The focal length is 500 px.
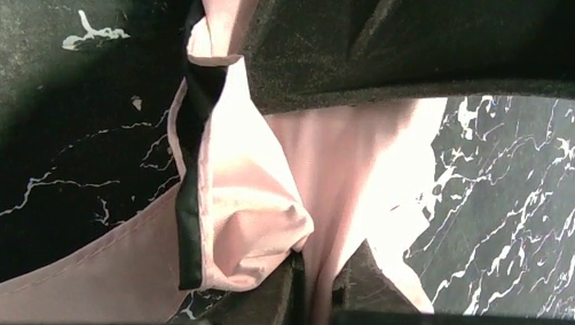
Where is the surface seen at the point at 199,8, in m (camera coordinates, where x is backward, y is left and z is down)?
(-0.145, 0.024, -0.043)

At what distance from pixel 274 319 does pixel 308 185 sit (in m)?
0.04

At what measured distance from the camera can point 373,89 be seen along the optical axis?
10.3 centimetres

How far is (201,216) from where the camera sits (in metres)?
0.11

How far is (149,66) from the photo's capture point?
0.14 m

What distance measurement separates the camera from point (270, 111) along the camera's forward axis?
0.12m

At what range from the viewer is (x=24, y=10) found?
0.388 ft

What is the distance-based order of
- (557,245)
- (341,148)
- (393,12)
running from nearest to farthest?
(393,12) → (341,148) → (557,245)

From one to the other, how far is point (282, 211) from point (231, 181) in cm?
1.2

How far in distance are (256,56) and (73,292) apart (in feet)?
0.25

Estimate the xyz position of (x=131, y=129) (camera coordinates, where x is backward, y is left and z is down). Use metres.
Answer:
(-0.138, 0.041, -0.008)

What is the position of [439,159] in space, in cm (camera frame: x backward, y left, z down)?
(-24.9, -7.9, -0.2)

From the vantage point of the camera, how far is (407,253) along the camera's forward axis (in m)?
0.24

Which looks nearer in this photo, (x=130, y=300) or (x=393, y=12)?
(x=393, y=12)

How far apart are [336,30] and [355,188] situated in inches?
1.34

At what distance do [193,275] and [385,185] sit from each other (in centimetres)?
4.7

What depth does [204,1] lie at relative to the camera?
0.404 ft

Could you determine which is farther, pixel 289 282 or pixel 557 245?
pixel 557 245

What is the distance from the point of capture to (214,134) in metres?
0.10

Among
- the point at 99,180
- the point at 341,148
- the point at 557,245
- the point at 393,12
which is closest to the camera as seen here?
the point at 393,12

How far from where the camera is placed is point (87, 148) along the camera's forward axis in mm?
131

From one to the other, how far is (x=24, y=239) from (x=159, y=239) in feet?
0.11

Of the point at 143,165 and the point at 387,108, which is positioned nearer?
the point at 387,108
